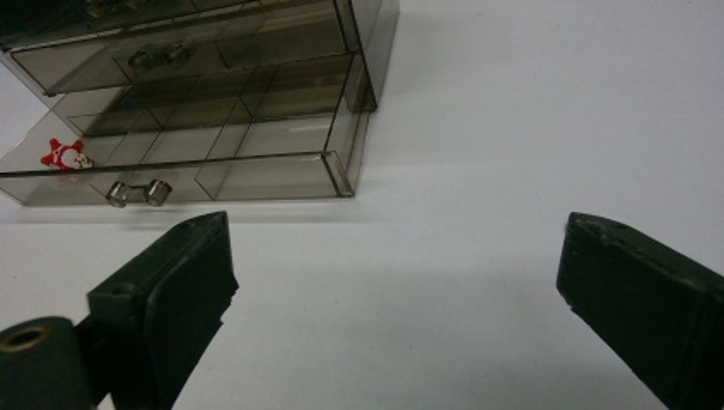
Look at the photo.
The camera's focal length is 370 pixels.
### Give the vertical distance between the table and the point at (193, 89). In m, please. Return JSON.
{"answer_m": 0.030}

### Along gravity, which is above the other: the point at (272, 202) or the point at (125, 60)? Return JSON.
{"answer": "point at (125, 60)"}

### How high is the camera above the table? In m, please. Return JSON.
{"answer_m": 0.129}

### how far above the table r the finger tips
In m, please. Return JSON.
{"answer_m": 0.040}

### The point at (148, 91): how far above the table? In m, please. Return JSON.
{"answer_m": 0.032}

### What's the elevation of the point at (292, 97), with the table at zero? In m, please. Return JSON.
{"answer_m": 0.016}

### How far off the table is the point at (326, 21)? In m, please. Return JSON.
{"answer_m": 0.057}

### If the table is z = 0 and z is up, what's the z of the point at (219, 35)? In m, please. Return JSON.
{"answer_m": 0.059}

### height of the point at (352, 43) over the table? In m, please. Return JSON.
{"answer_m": 0.043}

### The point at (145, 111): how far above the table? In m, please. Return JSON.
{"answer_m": 0.017}

